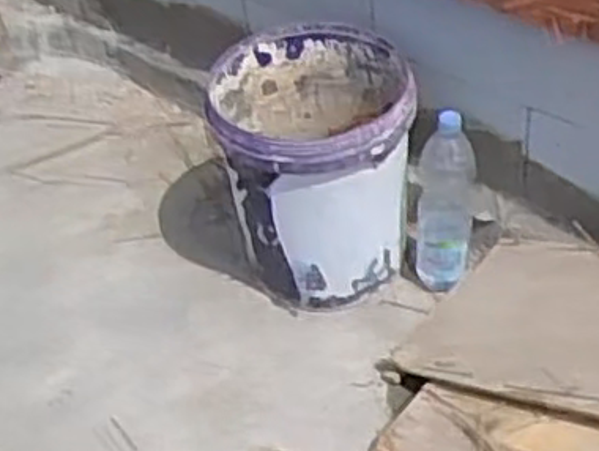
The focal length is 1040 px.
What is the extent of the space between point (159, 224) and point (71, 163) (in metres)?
0.240

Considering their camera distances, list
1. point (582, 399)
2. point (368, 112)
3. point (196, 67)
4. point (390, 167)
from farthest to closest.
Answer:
point (196, 67), point (368, 112), point (390, 167), point (582, 399)

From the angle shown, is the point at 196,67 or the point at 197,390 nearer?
the point at 197,390

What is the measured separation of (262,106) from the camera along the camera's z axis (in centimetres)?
159.8

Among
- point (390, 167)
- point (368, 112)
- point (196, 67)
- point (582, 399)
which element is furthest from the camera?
point (196, 67)

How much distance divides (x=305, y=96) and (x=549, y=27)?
16.95 inches

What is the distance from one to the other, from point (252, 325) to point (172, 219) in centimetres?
28.9

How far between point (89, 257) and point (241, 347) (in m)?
0.342

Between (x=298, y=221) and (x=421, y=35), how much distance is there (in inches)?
13.06

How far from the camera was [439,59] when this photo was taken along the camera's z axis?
1513 mm

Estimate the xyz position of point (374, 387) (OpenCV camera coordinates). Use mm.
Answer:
(107, 231, 1483)

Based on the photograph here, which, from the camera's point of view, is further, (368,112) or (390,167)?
(368,112)

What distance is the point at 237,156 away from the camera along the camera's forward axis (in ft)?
4.706

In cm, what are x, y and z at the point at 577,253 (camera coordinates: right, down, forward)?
(40.0, 4.0, 146.6)

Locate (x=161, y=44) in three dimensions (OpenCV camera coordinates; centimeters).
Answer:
(-25.1, -33.1, 194.0)

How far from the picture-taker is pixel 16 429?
1505 millimetres

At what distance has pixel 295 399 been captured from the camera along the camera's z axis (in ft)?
4.863

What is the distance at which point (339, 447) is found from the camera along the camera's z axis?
1.433 metres

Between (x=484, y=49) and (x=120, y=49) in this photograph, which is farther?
(x=120, y=49)

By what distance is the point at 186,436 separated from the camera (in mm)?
1469

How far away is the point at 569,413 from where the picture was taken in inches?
48.46

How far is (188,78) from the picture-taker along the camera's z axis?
195.3cm

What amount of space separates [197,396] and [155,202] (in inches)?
16.66
